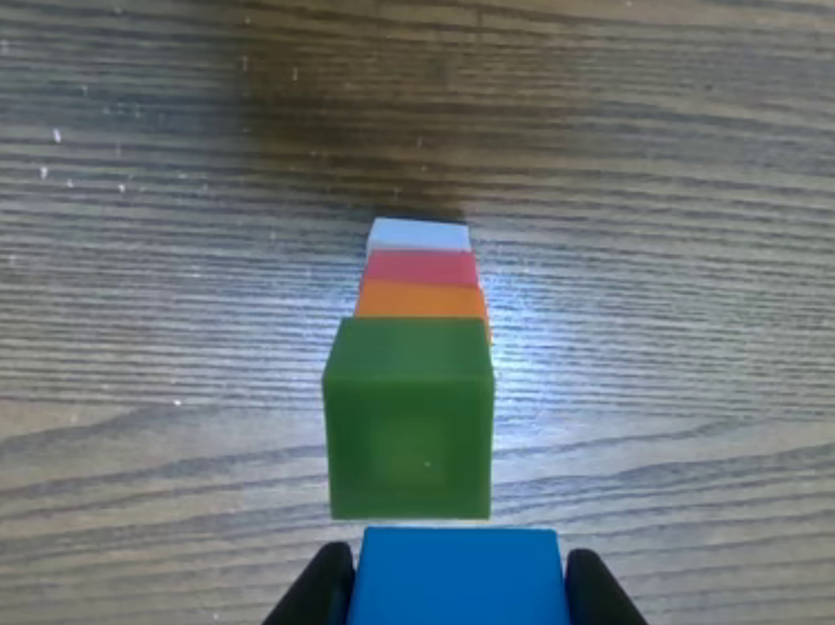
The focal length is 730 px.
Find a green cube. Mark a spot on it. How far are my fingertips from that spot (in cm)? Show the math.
Where the fingertips would meet: pixel (456, 587), depth: about 9.9 cm
Green cube: pixel (409, 364), depth: about 11.6 cm
Forward = object depth - fingertip depth = 11.6 - 9.9 = 1.7 cm
Right of the fingertips: about -0.7 cm
Down from the fingertips: about -3.0 cm
Straight-line distance = sqrt(forward^2 + right^2 + down^2) = sqrt(1.7^2 + (-0.7)^2 + (-3.0)^2) = 3.5 cm
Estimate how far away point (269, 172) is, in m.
0.197
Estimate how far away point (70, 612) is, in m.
0.250
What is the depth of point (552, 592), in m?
0.084
